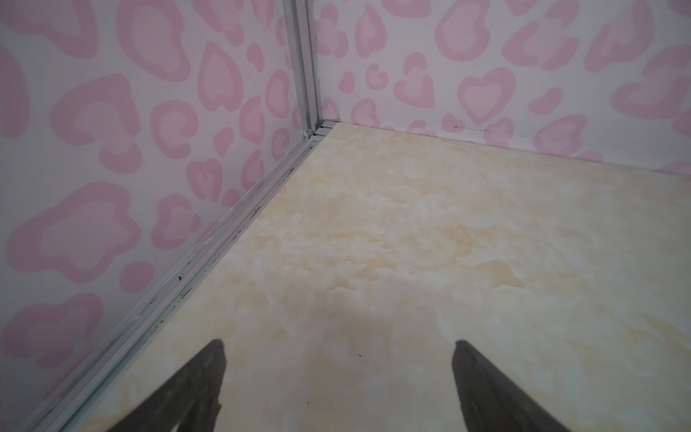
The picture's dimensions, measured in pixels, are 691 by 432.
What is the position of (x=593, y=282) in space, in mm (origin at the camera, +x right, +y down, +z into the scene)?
(230, 56, 215)

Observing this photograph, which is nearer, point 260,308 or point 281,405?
point 281,405

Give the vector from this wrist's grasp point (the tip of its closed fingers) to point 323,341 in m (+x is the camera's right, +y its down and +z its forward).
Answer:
(-0.010, 0.045, 0.102)

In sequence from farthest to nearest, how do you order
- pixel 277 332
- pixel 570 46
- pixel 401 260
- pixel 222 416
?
pixel 570 46 > pixel 401 260 > pixel 277 332 > pixel 222 416

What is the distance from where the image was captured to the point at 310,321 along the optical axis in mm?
208

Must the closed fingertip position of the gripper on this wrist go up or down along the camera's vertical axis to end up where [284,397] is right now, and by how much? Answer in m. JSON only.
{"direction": "down", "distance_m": 0.071}

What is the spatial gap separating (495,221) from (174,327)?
335 millimetres

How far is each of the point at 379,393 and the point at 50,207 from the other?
0.960 ft

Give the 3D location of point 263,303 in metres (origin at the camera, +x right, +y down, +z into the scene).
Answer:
(-0.067, 0.075, 0.222)

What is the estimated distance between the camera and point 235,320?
21.2 cm

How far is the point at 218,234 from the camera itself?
0.340 meters

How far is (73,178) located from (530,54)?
0.516m

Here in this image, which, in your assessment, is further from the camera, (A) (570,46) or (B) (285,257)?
(A) (570,46)

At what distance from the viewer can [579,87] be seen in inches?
12.34

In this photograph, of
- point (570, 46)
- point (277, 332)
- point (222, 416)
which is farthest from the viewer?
point (570, 46)

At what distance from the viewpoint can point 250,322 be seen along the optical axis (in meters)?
0.210

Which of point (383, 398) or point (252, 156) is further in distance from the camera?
point (252, 156)

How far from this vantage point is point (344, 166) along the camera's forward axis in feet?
1.167

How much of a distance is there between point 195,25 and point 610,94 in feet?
1.658

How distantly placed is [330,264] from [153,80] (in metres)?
0.246

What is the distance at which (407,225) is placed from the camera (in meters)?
0.274

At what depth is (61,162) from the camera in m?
0.196

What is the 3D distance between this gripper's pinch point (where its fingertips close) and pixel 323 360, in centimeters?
10.8

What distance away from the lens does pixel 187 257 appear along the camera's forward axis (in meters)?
0.317

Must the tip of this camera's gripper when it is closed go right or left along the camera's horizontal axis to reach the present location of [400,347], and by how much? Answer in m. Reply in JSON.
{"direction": "right", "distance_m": 0.051}

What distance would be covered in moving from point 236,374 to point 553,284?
278mm

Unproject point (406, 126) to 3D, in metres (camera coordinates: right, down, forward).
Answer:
(0.126, -0.151, 0.438)
